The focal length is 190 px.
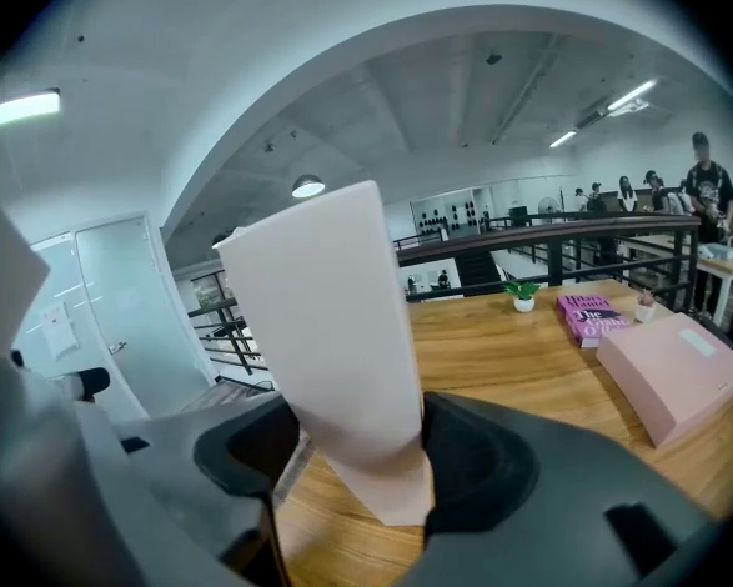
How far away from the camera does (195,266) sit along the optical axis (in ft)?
12.445

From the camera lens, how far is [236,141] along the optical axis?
1.013 m

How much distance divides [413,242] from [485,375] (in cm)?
684.9

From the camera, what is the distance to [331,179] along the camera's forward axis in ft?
17.156

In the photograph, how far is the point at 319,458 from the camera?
250mm

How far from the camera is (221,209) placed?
404.7 centimetres

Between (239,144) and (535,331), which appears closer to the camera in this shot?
(535,331)

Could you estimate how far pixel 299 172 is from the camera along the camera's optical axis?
4199mm

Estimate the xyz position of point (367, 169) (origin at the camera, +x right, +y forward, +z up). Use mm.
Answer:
(54, 5385, 3942)

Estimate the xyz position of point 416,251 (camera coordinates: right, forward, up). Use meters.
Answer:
(0.228, 0.838, 0.191)

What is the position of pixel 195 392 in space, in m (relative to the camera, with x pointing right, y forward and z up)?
(-2.126, 1.673, -1.226)

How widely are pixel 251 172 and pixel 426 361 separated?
4781 mm

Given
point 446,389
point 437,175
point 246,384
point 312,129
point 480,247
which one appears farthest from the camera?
point 437,175

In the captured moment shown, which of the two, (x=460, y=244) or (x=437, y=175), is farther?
(x=437, y=175)

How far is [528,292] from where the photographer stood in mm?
466

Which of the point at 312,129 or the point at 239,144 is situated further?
the point at 312,129

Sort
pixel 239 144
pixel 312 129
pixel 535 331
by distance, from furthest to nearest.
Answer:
1. pixel 312 129
2. pixel 239 144
3. pixel 535 331

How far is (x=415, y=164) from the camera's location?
5155 mm

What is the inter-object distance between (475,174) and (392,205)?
2.925 m

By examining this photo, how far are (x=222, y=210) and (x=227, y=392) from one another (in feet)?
15.747

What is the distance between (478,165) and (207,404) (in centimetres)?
796.6

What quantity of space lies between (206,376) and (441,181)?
7297 mm

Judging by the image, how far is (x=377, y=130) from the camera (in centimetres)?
345.8
